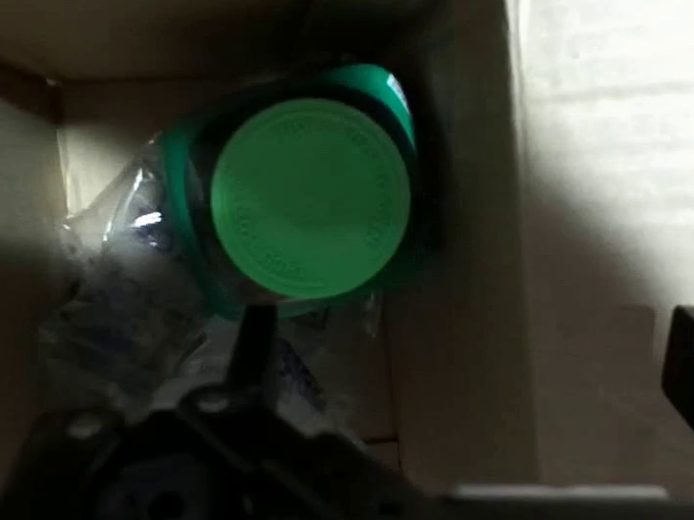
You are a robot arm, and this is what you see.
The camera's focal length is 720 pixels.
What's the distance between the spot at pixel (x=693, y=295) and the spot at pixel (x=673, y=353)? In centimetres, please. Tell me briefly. Best guess: 2.8 centimetres.
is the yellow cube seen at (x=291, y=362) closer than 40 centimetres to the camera I can't find the yellow cube in this picture.
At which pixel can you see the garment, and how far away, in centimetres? This photo doesn't show any garment.
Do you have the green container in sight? yes
